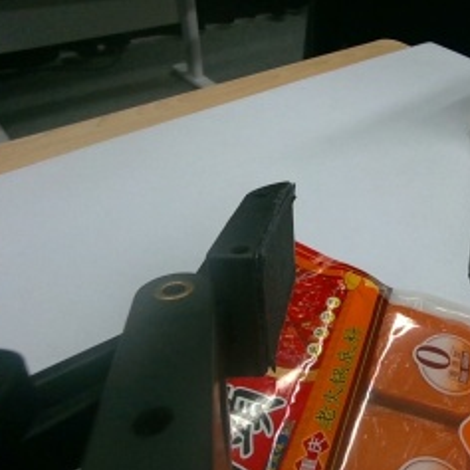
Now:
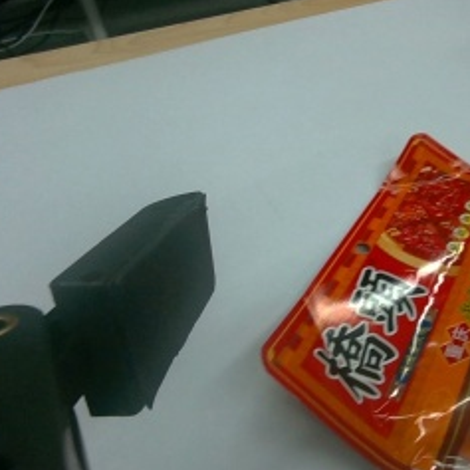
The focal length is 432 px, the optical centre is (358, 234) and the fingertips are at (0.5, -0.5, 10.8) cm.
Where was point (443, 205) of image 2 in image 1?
[304, 304]
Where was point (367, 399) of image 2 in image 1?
out of view
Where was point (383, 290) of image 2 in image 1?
[241, 408]
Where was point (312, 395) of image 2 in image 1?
out of view
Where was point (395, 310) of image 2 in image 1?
[252, 429]
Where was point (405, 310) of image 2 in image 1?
[262, 427]
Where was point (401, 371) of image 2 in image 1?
out of view
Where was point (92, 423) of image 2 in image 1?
out of view
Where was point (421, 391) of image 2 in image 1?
out of view
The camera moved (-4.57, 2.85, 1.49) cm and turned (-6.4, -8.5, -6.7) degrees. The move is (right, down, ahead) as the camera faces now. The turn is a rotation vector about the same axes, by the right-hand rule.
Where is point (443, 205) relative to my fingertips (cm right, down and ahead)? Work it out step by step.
Match in image 1: (304, 304)
Lens distortion: small
Corrected for the turn = (304, 304) rotated by (6.4, 8.5, 6.7) degrees = (364, 252)
Parallax in x = 364 - 443 = -79 px
Pixels from centre = 364 - 358 = 6 px
Depth = (focal length * move right - pixels from centre * move ahead) / parallax = (432 * (-4.57) - 6 * 1.49) / (-79) = (-1974.24 - 8.94) / (-79) = -1983.18 / (-79) = 25.1 cm
Right of the camera = (x - centre x) * depth / focal length = (443 - 358) * 25.1 / 432 = 4.9 cm
Down from the camera = (y - centre y) * depth / focal length = (205 - 234) * 25.1 / 432 = -1.7 cm
From the fingertips = (right, down, depth) - fingertips = (4.9, -1.7, 25.1) - (0.5, -0.5, 10.8) = (4.4, -1.2, 14.3) cm
Between the fingers? no
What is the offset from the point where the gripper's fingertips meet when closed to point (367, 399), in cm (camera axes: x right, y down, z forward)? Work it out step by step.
Match in image 1: out of view, so can't triangulate
Estimated depth ~ 17.5 cm
Right of the camera = (x - centre x) * depth / focal length = (367 - 358) * 17.5 / 432 = 0.4 cm
Down from the camera = (y - centre y) * depth / focal length = (399 - 234) * 17.5 / 432 = 6.7 cm
From the fingertips = (right, down, depth) - fingertips = (0.4, 6.7, 17.5) - (0.5, -0.5, 10.8) = (-0.1, 7.2, 6.7) cm
Between the fingers? no
